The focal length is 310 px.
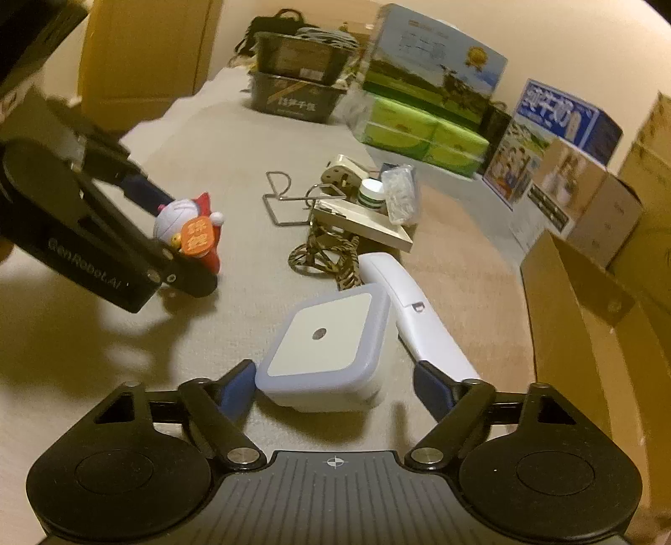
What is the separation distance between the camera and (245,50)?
113.7 cm

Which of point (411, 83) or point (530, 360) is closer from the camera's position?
point (530, 360)

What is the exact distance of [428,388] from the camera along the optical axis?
0.364 feet

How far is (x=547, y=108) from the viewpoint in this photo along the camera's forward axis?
421mm

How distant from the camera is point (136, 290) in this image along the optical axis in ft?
0.338

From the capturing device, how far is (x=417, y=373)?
0.126 metres

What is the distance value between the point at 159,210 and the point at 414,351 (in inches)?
7.64

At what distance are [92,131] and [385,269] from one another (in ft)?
0.736

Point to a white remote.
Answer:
(402, 302)

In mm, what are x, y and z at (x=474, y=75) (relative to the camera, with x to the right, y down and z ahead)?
(284, -438, 480)

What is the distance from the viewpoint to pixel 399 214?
0.975 feet

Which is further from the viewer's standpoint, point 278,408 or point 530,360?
point 530,360

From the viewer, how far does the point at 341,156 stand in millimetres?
321

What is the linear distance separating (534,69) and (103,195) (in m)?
1.831

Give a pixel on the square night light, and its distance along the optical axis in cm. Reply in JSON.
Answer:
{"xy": [325, 340], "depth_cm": 13.9}

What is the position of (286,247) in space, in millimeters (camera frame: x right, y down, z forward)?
(-39, -34, 248)

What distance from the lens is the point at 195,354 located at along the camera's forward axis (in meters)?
0.158

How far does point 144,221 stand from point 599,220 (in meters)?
0.522

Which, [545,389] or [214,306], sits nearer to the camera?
[545,389]
